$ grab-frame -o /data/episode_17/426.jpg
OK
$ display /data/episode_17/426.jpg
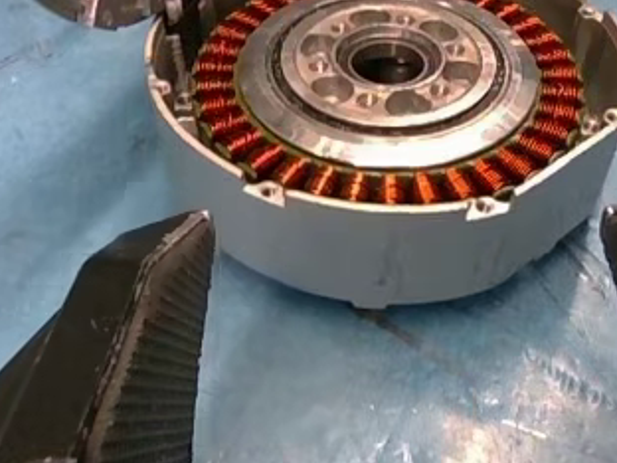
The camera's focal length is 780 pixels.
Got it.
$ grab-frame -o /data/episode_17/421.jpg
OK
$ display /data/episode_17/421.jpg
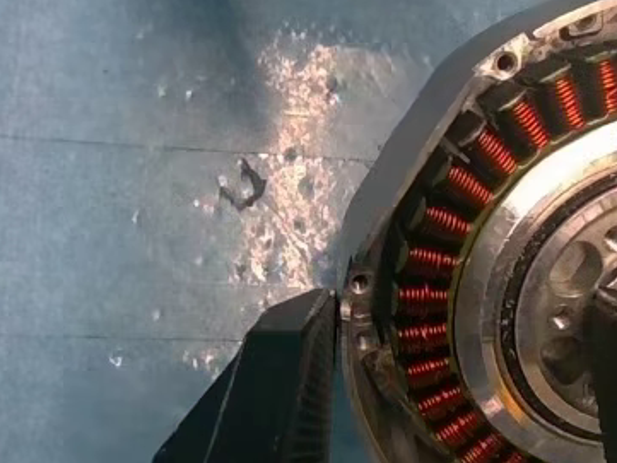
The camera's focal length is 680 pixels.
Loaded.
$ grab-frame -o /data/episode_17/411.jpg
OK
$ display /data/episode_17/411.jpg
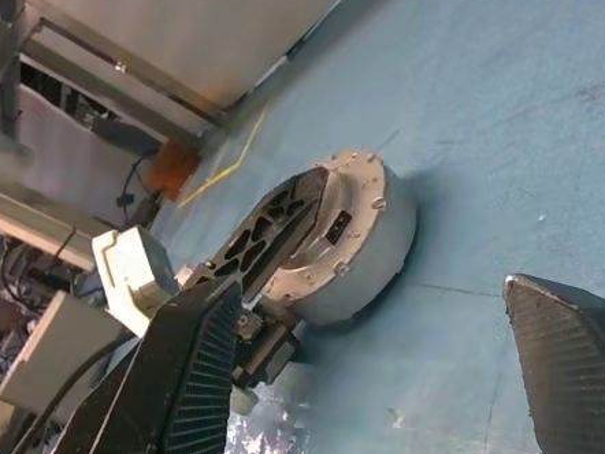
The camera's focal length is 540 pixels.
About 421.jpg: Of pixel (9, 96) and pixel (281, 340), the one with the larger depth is pixel (9, 96).
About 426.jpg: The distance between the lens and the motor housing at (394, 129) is 14.2 cm.
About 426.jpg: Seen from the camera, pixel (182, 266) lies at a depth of 9.7 cm.
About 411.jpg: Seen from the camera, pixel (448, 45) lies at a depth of 34.4 cm.
